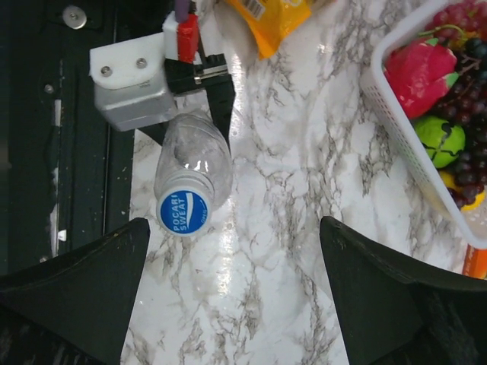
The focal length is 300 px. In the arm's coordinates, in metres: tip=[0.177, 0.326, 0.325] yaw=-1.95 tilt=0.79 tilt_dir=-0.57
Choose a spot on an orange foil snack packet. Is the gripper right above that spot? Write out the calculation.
Orange foil snack packet: at (271, 19)
Spot straight below the gripper: (221, 205)
Error right in the picture ≈ 0.086 m
Error up in the picture ≈ 0.205 m
Picture right, in the arm's axes = (cos(yaw), sin(yaw)) = (cos(-1.95), sin(-1.95)) = (-0.370, -0.929)
Picture up, in the arm's axes = (-sin(yaw), cos(yaw)) = (0.929, -0.370)
Move = error right × picture right + error up × picture up = 0.086 × (-0.370, -0.929) + 0.205 × (0.929, -0.370) = (0.159, -0.156) m
Target = tip + move = (0.177, 0.326) + (0.159, -0.156) = (0.336, 0.170) m
Length of the move = √(0.159² + (-0.156)²) = 0.223 m
Lined up (within 0.02 m)? 0.223 ≥ 0.02, so no
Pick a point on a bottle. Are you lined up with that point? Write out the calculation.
Bottle: at (193, 174)
Spot straight below the gripper: (221, 205)
Error right in the picture ≈ -0.018 m
Error up in the picture ≈ 0.023 m
Picture right, in the arm's axes = (cos(yaw), sin(yaw)) = (cos(-1.95), sin(-1.95)) = (-0.370, -0.929)
Picture up, in the arm's axes = (-sin(yaw), cos(yaw)) = (0.929, -0.370)
Move = error right × picture right + error up × picture up = -0.018 × (-0.370, -0.929) + 0.023 × (0.929, -0.370) = (0.028, 0.008) m
Target = tip + move = (0.177, 0.326) + (0.028, 0.008) = (0.205, 0.334) m
Length of the move = √(0.028² + 0.008²) = 0.029 m
Lined up (within 0.02 m)? 0.029 ≥ 0.02, so no
